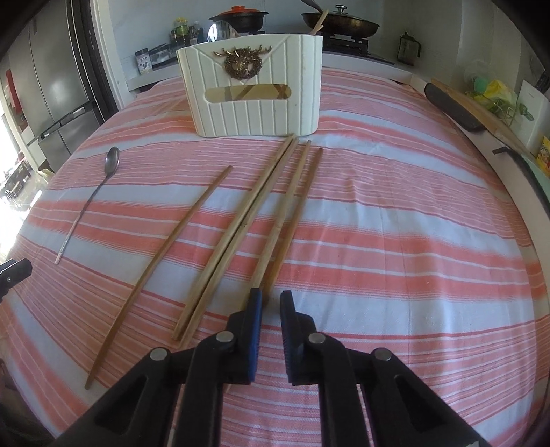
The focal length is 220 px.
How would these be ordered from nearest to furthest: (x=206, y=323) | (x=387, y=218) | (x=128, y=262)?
(x=206, y=323), (x=128, y=262), (x=387, y=218)

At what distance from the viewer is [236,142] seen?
0.779ft

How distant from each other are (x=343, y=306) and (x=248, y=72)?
0.744ft

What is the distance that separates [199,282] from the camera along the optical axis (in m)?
0.133

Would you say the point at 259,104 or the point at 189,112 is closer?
the point at 259,104

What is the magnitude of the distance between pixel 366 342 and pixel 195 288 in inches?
4.54

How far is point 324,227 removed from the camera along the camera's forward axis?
6.32 inches

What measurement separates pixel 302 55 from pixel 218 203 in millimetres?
169

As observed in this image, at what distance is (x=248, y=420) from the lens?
0.080 meters

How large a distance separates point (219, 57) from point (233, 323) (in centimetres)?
23.5

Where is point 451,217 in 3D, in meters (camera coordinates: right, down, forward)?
(0.181, -0.010, 0.164)

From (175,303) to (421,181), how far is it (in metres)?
0.259

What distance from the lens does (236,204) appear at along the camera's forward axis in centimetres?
17.7

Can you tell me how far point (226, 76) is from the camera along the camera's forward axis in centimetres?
18.7

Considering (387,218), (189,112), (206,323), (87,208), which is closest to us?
(206,323)

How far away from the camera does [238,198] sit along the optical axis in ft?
0.596

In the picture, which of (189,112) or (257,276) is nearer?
(257,276)

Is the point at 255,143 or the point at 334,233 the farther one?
the point at 255,143

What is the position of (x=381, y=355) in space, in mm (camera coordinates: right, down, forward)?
(38, 46, 58)

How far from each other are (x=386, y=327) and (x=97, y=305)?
21.5cm

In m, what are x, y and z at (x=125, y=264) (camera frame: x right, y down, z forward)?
(-0.123, 0.032, 0.143)

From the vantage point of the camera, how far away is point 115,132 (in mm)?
318

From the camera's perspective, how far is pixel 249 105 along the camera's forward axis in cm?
21.5
